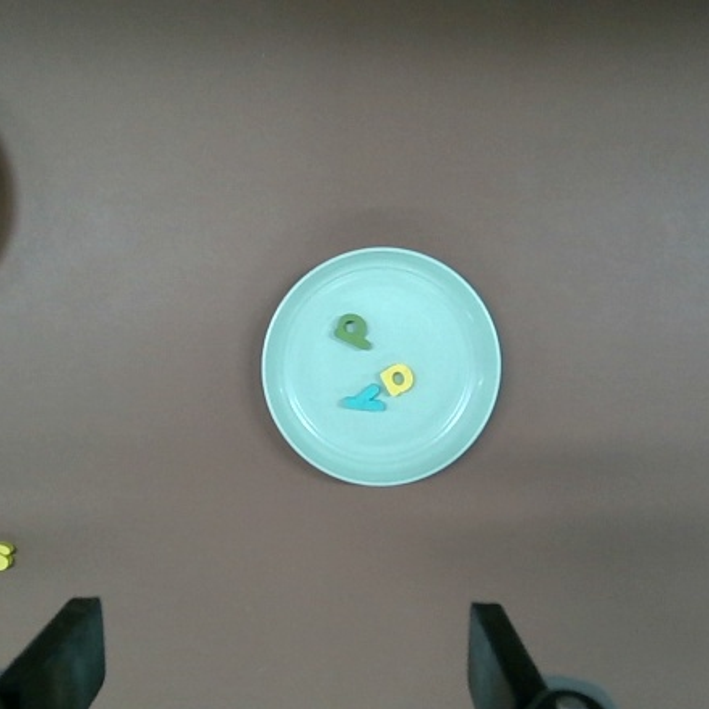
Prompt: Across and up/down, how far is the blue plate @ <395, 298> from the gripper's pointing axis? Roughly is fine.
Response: The gripper should go 3 inches right and 4 inches up.

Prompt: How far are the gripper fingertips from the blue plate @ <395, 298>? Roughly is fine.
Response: 16 inches, roughly.

